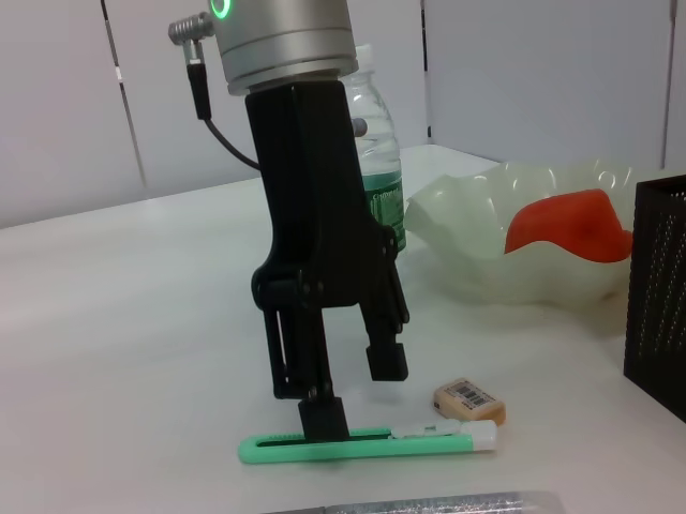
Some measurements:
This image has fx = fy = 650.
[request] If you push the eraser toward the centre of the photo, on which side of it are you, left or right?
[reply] right
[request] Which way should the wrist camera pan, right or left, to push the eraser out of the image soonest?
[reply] left
